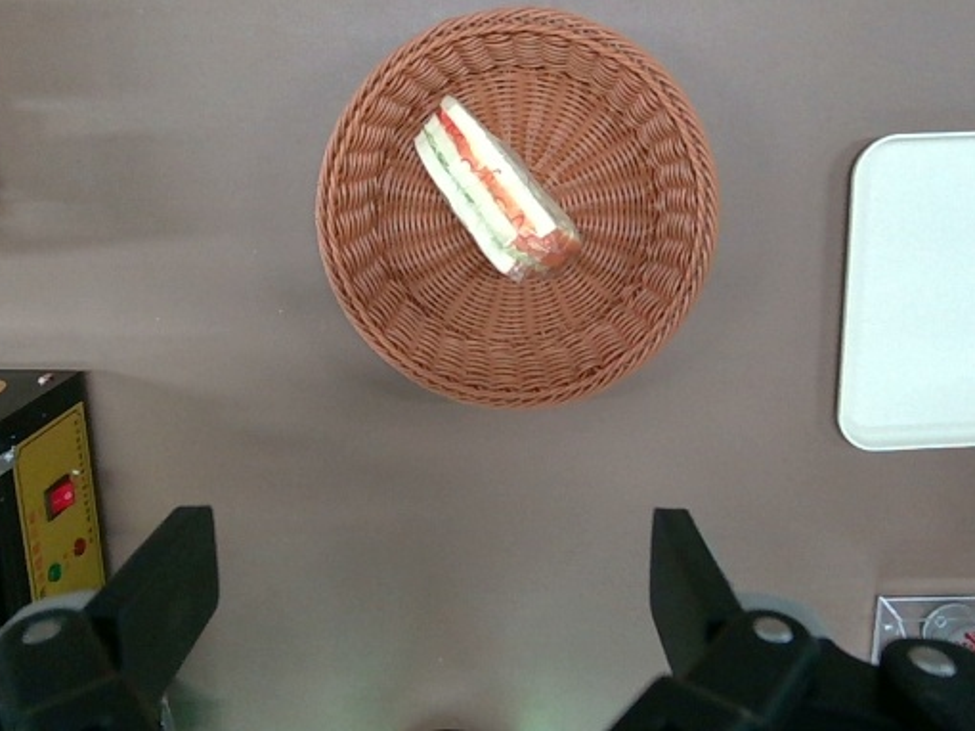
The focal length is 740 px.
The round reddish-brown wicker basket at <597, 119> — how wide is it in reality? Measure in mm.
290
Say the depth of the cream-beige rectangular tray at <972, 314>. Measure in mm.
614
